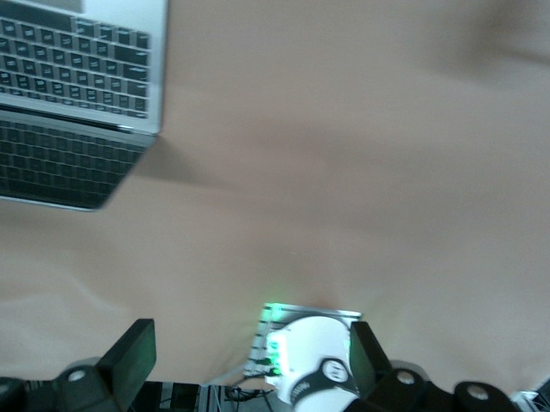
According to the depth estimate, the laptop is 38.6 cm from the camera.
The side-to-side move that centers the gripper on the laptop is 21.4 cm to the left.
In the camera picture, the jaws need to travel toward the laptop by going up.
